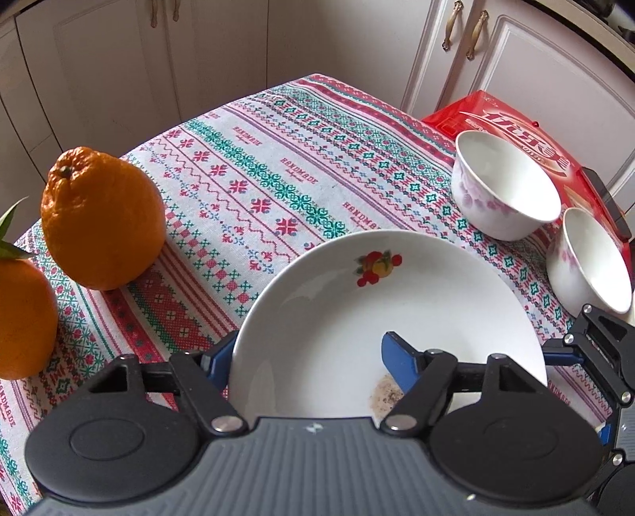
Shooting from very close at one fixed distance, which of the white bowl at (510, 187) or the fruit motif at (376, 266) would need fewer photos stitched together to cover all of it? The fruit motif
Which would take more wrapping paper to cover completely, the fruit motif or the white bowl at (510, 187)? The white bowl
